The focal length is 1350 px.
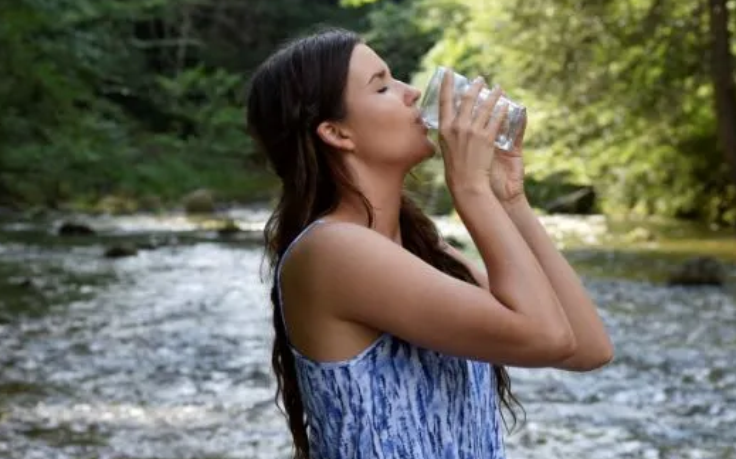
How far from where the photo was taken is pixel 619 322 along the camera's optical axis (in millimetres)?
10140

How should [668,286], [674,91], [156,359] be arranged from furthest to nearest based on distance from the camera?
[674,91] → [668,286] → [156,359]

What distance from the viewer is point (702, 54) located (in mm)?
19328

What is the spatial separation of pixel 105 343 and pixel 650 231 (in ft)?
33.7

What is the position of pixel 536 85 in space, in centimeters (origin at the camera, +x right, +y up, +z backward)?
(249, 213, -1995)

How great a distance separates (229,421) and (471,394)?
4.63 meters

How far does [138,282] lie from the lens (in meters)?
12.9

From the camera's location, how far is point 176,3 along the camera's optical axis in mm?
38600

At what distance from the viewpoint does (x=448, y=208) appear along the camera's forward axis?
77.5ft

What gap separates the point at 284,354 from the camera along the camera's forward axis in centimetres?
224

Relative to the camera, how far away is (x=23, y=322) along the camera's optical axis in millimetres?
10138

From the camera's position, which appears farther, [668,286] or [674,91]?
[674,91]

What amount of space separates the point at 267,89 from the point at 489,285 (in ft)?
1.57

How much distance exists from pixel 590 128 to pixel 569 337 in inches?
747

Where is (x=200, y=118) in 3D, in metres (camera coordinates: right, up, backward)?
(-4.49, 2.99, -36.29)

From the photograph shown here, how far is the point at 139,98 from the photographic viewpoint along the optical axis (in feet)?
123

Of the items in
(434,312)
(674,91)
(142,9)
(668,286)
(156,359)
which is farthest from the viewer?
(142,9)

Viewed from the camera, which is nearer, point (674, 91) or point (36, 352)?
point (36, 352)

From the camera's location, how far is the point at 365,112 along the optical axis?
211 centimetres

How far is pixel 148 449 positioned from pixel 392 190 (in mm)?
4105

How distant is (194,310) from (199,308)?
0.18 metres

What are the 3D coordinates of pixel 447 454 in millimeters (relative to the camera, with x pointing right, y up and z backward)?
(122, -344, -2076)

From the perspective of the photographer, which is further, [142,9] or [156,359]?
[142,9]
